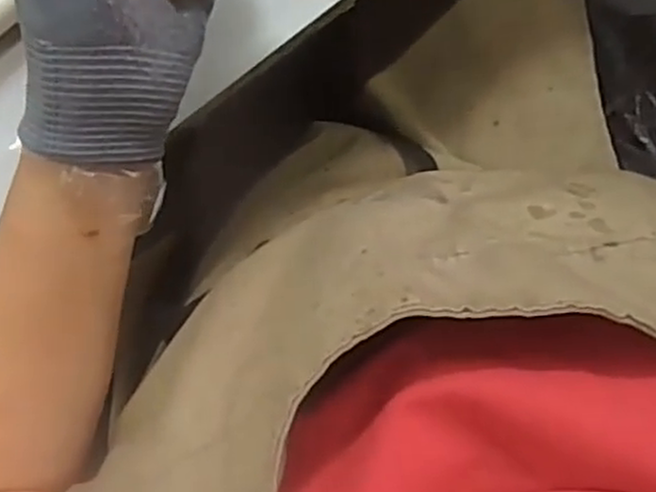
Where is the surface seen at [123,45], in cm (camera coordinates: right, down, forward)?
(-7.4, -7.3, 25.8)

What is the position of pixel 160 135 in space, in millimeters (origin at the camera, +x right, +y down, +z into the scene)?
(-68, -45, 294)

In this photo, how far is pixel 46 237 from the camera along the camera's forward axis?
0.289 meters

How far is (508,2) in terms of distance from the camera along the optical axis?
0.472 m

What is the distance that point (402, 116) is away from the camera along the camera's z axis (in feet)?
1.651

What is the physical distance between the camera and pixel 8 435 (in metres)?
0.304

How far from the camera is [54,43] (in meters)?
0.248

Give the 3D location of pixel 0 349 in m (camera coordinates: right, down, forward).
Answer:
(-0.131, 0.040, 0.294)

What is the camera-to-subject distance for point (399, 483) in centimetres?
20.7

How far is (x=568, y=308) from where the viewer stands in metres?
0.202

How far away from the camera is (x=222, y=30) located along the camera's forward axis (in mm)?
360

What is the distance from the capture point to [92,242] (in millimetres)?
300
